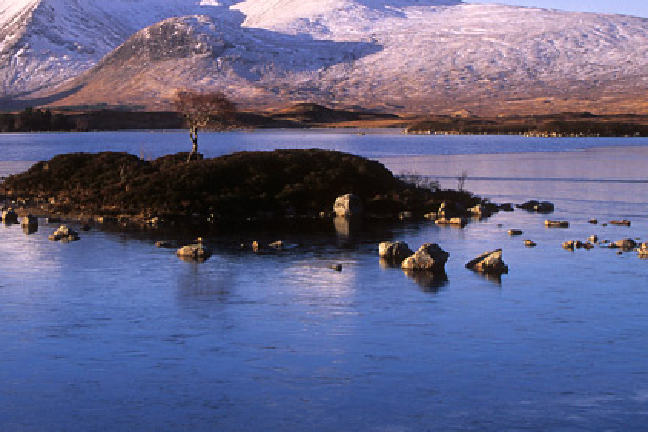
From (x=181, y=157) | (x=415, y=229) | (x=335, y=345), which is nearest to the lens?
(x=335, y=345)

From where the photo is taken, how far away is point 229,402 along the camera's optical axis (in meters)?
18.6

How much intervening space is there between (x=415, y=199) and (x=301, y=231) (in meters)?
10.5

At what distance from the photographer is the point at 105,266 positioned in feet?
114

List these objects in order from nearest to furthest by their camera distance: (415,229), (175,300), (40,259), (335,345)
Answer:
(335,345) → (175,300) → (40,259) → (415,229)

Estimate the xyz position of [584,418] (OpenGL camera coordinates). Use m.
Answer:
(4.47, -3.49, -18.06)

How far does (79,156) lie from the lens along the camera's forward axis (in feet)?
206

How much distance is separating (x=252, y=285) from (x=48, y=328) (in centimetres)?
802

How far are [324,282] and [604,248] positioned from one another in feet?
43.8

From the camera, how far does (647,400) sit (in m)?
19.2

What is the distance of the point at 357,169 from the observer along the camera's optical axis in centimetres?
5545

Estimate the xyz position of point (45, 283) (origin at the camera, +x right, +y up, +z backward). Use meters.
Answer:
(-8.69, -2.12, -30.98)

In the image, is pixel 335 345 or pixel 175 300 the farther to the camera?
pixel 175 300

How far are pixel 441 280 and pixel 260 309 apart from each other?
7444mm

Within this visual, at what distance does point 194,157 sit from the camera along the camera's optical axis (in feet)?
208

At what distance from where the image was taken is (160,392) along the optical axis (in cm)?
1909

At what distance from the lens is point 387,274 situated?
33.5 m

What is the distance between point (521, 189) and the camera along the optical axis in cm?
6951

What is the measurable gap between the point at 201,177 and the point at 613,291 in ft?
89.6

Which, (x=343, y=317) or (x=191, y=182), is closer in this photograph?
(x=343, y=317)

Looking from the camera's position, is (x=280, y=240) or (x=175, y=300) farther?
(x=280, y=240)

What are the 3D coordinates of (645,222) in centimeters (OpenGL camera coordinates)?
(1505, -25, -4894)

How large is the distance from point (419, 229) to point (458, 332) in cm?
2288
